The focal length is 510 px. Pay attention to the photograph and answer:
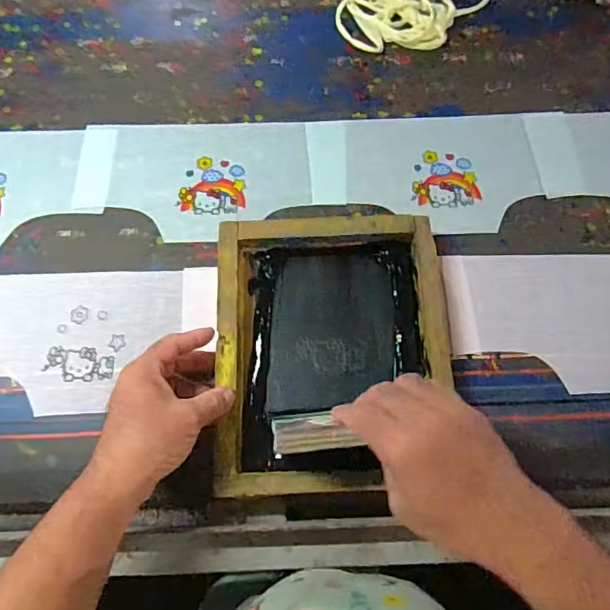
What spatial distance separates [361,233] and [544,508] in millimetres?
302

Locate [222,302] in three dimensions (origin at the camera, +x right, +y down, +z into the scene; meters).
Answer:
(-0.083, -0.004, 0.513)

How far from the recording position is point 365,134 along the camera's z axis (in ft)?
2.041

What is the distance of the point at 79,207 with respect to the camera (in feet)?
1.953

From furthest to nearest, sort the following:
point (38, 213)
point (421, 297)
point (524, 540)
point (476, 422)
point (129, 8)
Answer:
1. point (129, 8)
2. point (38, 213)
3. point (421, 297)
4. point (476, 422)
5. point (524, 540)

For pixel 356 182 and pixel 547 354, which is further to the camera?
pixel 356 182

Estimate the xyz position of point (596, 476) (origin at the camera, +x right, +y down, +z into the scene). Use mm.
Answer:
(288, 168, 517)

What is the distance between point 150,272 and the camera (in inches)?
22.33

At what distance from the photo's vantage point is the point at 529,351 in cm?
54.0

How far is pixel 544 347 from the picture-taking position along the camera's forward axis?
0.542m

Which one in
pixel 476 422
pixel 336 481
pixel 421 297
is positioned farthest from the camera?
pixel 421 297

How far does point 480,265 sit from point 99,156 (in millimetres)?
470

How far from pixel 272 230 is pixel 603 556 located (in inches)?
15.20

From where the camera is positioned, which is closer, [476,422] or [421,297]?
[476,422]

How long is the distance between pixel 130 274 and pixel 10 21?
43.9 cm

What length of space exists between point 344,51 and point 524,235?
0.339 m

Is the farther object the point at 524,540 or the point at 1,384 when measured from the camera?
the point at 1,384

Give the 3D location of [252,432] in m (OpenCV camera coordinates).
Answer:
(-0.051, 0.122, 0.504)

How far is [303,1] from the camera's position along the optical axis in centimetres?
70.2

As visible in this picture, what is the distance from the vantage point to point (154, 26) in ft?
2.269

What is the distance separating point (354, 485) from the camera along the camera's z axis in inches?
18.16

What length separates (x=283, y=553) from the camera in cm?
49.5

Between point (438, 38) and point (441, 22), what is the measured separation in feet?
0.086
